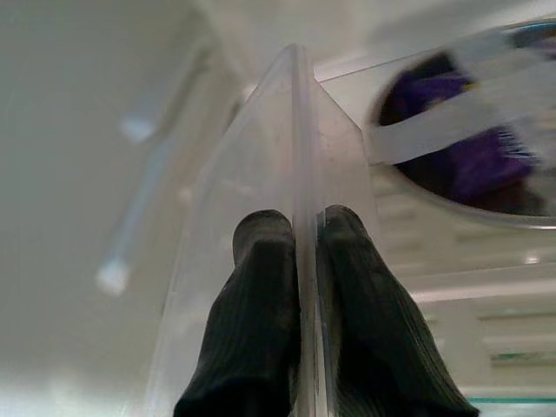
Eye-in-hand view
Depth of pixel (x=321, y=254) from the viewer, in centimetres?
7.8 centimetres
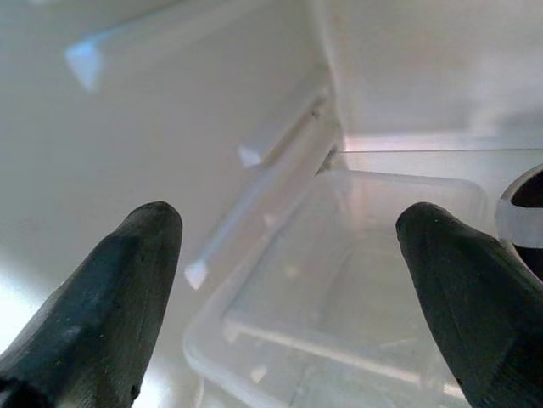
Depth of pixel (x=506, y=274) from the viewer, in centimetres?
6.4 centimetres
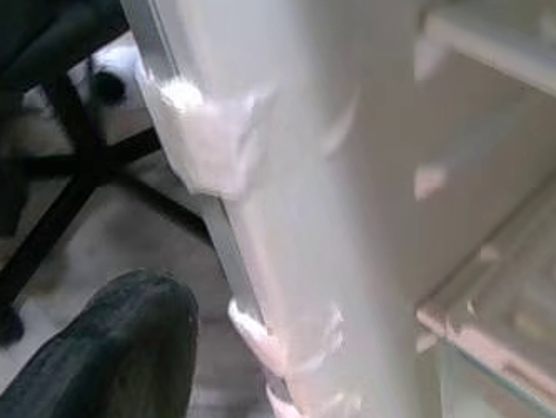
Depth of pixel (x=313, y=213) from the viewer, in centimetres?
25.6 centimetres
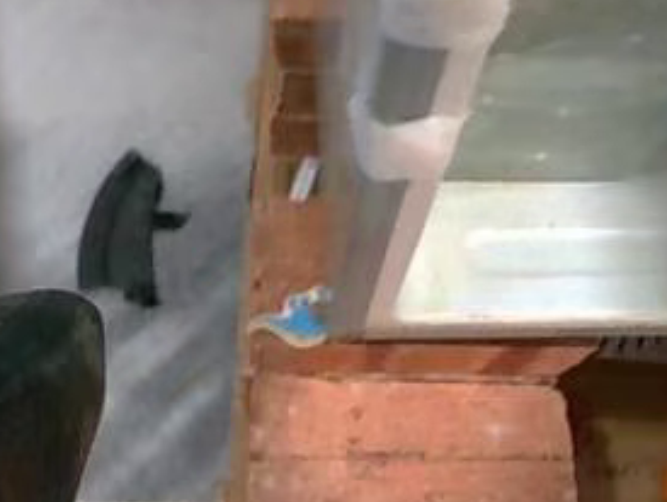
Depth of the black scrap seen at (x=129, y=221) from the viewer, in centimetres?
78.1 centimetres
